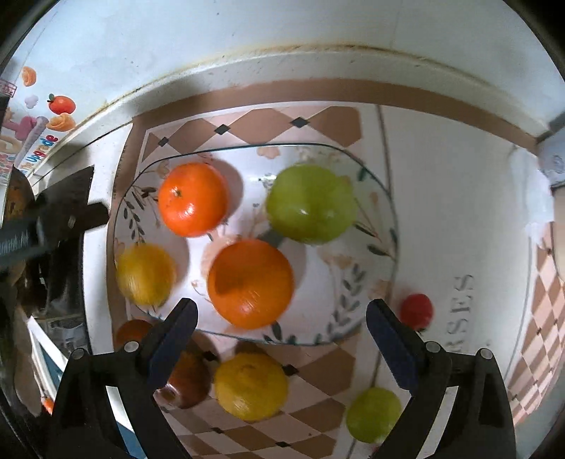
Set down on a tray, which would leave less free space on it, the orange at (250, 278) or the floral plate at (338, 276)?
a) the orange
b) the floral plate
b)
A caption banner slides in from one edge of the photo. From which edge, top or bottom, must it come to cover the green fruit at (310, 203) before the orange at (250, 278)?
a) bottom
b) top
b)
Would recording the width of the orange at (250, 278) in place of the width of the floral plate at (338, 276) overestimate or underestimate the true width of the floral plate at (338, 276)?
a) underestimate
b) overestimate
a)
